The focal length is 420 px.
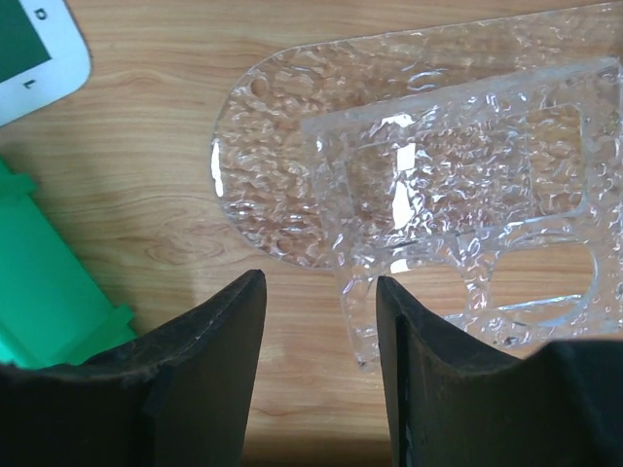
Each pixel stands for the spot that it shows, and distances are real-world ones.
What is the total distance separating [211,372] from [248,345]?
0.04 meters

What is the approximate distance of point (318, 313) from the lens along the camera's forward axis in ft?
0.82

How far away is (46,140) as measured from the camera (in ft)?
0.77

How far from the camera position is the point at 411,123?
21.1 cm

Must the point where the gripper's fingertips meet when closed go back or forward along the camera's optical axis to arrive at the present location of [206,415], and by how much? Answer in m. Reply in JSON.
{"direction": "back", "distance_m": 0.069}

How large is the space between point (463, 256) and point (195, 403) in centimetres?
18.9

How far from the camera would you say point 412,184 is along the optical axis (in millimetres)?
220

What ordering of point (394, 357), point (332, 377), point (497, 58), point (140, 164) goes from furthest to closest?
1. point (332, 377)
2. point (140, 164)
3. point (497, 58)
4. point (394, 357)

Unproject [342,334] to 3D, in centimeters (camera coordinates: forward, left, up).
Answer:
(25.2, -1.9, -6.1)

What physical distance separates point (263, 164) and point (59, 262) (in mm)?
124

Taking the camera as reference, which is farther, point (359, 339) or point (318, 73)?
point (359, 339)

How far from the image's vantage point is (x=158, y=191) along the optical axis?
236 mm

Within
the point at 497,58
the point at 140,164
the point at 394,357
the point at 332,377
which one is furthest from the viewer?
the point at 332,377

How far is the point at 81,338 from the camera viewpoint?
214mm

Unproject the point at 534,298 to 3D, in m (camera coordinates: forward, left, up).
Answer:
(0.233, -0.129, -0.037)

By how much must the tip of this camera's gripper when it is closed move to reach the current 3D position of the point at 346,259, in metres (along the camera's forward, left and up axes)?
(0.088, -0.017, 0.002)

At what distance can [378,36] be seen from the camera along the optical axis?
20.1 cm

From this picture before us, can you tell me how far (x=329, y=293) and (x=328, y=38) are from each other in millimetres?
137

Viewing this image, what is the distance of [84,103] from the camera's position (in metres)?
0.23

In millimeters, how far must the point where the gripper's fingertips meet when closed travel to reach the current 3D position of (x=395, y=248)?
94

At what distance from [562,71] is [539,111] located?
21 millimetres

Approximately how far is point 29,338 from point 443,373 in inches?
7.70

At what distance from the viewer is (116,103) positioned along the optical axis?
224 mm

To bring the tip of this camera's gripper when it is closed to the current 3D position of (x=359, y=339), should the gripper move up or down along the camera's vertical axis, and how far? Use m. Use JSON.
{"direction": "down", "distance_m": 0.047}

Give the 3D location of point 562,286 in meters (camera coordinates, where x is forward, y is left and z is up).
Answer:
(0.230, -0.144, -0.030)

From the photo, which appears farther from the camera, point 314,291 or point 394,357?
point 314,291
